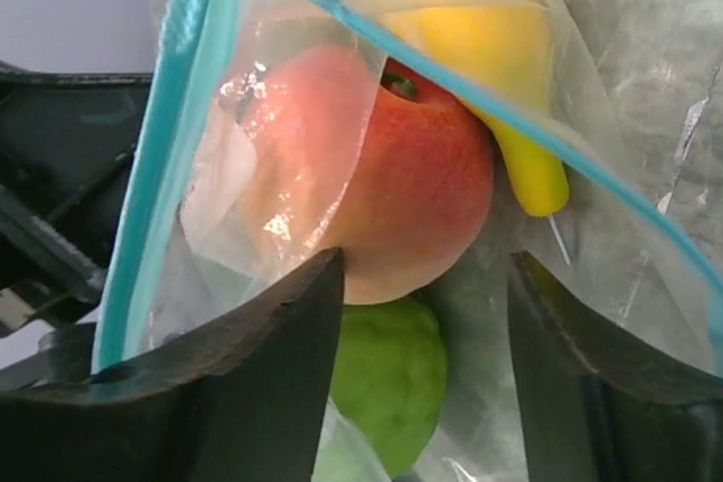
Does the ray from the fingers go within 4 cm of the green fruit? Write 1 for yes and 0 for no.
Answer:
0
What is the distance between the camera and the green fruit?
Answer:
Roughly 21.0 cm from the viewpoint.
